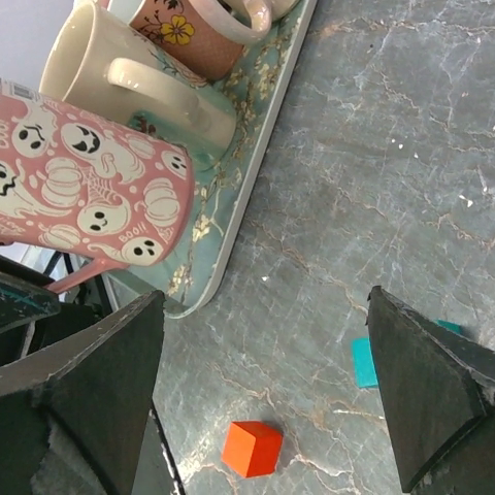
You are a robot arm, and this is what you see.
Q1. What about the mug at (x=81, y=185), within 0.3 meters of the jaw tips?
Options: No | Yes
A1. Yes

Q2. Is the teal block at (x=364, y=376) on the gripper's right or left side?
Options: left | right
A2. right

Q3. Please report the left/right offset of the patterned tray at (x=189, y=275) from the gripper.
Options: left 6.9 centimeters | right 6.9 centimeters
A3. left 6.9 centimeters

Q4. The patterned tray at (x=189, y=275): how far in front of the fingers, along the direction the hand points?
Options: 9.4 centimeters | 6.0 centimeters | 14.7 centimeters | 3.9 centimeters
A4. 14.7 centimeters

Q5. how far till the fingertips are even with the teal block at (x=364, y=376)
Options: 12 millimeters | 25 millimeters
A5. 12 millimeters

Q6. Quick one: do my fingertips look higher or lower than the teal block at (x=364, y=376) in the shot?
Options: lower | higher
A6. higher

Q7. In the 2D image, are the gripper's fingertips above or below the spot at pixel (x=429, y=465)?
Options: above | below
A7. above

